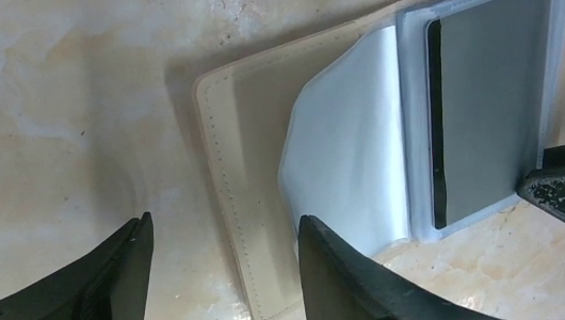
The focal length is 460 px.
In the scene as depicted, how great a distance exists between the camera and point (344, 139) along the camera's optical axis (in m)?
0.17

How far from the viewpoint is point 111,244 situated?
0.11m

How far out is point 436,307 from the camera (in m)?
0.08

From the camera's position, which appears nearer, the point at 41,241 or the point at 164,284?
the point at 41,241

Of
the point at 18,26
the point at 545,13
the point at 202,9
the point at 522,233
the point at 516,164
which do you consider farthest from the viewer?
the point at 522,233

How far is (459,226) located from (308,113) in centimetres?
9.0

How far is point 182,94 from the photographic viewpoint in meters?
0.14

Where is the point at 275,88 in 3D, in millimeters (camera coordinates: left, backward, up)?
(3, -155, 24)

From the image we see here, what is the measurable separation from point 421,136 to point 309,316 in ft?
0.29

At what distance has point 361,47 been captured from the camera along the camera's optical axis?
164 millimetres

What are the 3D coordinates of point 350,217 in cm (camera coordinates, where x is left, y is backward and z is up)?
(-2.6, -18.7, -2.3)

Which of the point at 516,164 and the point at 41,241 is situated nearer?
the point at 41,241

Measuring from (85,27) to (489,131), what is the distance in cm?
15.5

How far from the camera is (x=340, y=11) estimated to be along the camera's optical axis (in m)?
0.16

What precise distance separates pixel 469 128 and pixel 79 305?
0.16 m

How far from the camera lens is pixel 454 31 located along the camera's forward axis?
0.17 meters

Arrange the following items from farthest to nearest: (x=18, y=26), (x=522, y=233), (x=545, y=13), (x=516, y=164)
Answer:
1. (x=522, y=233)
2. (x=516, y=164)
3. (x=545, y=13)
4. (x=18, y=26)

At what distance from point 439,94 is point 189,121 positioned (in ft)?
0.30

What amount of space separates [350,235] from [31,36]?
13.5cm

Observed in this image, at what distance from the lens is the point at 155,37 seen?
5.19 inches

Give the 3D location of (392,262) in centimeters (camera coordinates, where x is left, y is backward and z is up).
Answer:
(-4.8, -21.2, -4.6)

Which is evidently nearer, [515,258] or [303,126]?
[303,126]

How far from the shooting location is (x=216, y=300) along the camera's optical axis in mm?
176
